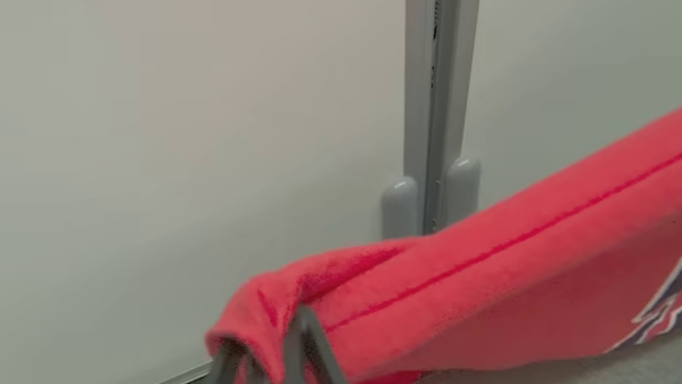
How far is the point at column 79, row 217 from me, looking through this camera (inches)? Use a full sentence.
In camera coordinates, the point at column 79, row 217 has a depth of 16.8 in.

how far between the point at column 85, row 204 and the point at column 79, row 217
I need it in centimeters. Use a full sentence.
Going straight from the point at column 85, row 204 to the point at column 79, row 217 covers 1.3 cm.

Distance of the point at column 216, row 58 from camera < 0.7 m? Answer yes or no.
Yes.

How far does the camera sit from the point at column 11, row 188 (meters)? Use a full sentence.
From the viewpoint of this photo, the point at column 11, row 188 is 0.388 m away.

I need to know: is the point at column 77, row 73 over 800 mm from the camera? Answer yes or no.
No.

